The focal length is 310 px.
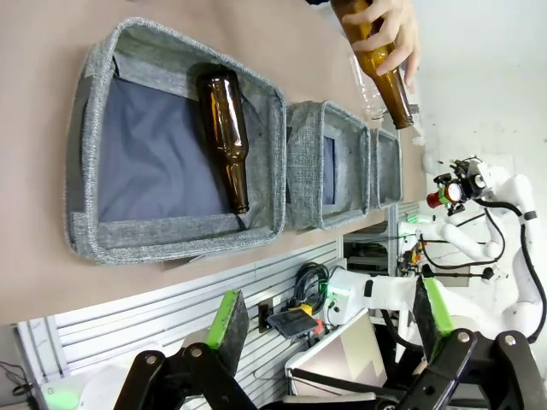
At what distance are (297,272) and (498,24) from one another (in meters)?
2.662

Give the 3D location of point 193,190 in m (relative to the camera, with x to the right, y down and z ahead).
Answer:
(-0.105, -0.025, 0.395)

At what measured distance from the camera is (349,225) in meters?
0.843

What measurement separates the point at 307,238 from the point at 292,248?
53 mm

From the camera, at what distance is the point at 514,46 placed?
6.577 ft

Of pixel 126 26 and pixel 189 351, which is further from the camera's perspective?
pixel 126 26

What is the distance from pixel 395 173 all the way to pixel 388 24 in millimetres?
762

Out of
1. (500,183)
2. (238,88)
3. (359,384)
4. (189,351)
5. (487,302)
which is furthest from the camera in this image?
(487,302)

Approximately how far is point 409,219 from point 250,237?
2143 millimetres

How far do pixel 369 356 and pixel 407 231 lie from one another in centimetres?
103.3

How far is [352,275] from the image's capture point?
1.007 m

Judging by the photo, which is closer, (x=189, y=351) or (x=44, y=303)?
(x=189, y=351)

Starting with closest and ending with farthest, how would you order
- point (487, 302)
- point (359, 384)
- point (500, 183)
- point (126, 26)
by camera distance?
point (126, 26) → point (359, 384) → point (500, 183) → point (487, 302)

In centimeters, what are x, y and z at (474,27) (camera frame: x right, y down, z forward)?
(173.2, -157.4, 193.0)

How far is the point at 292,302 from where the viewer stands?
2.777 feet

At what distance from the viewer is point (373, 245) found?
2.296 m

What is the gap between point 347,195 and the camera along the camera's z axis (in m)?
0.740

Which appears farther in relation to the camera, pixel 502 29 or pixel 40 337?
pixel 502 29

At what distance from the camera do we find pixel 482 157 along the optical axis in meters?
2.785

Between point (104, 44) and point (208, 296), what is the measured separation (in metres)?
0.510

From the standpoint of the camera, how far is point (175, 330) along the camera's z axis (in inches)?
21.14

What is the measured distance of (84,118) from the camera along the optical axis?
0.236m

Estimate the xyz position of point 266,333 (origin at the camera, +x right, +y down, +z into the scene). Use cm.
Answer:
(-2.1, 32.6, 77.2)
